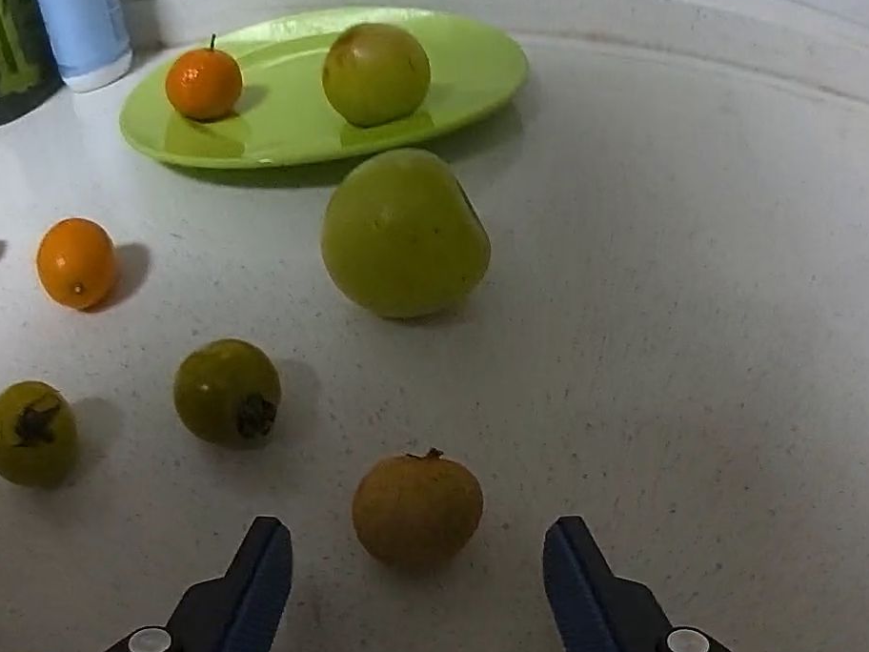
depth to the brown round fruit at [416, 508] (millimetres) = 118
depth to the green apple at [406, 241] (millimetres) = 151
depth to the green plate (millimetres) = 270
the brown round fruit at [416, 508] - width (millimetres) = 26
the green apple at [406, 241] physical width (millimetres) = 44
